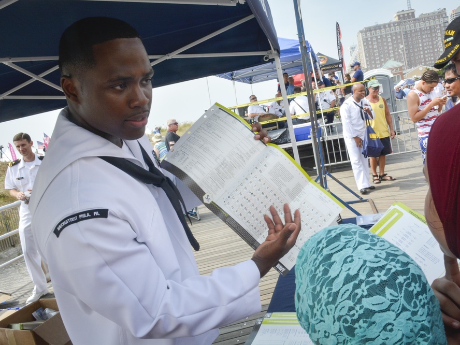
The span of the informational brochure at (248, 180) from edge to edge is 9.4 in.
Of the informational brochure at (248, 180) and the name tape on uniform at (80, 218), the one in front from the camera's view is the name tape on uniform.
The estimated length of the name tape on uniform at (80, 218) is 4.6 in.
